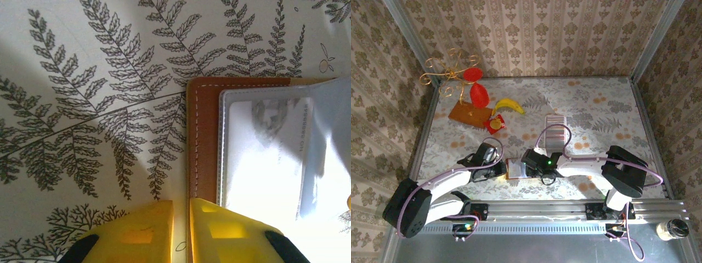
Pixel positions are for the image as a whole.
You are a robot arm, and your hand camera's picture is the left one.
The nearer to the camera, of the spot at pixel [201, 193] and the table near [83, 109], is the table near [83, 109].
The open card holder near [204, 137] appears at a camera distance of 9 cm.
Relative to the camera, the spot at pixel [330, 82] sits at a depth of 12 cm.
The spot at pixel [92, 163] is at a depth of 8 cm.
The camera is separated from the spot at pixel [245, 137] by 9 cm.
The spot at pixel [180, 153] sits 9 cm from the camera.
